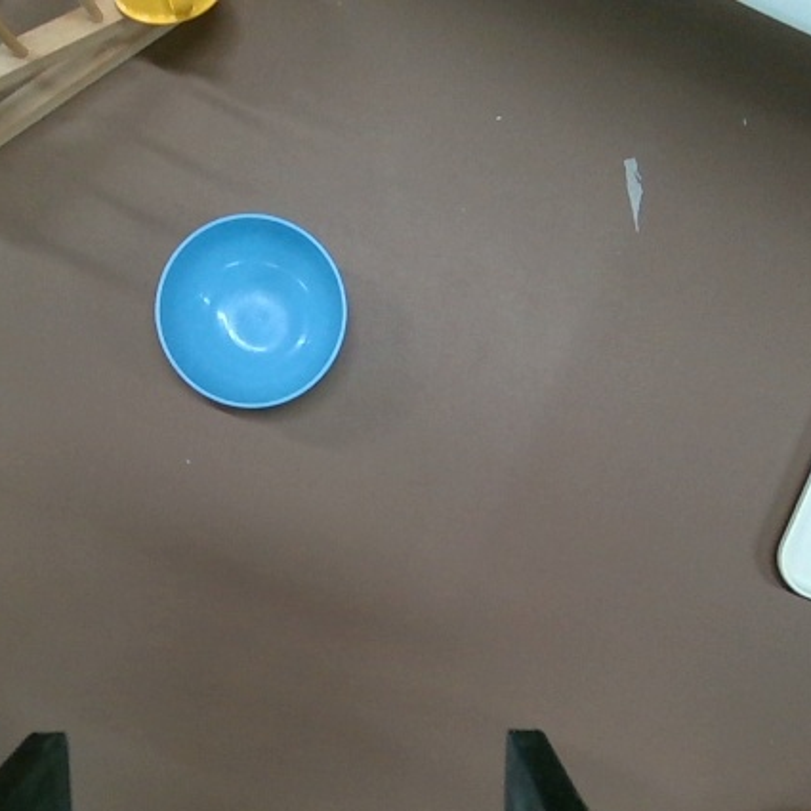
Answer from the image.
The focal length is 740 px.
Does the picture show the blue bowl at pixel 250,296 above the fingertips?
yes
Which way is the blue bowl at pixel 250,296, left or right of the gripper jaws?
left
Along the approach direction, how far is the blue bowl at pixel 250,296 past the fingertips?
15.8 inches
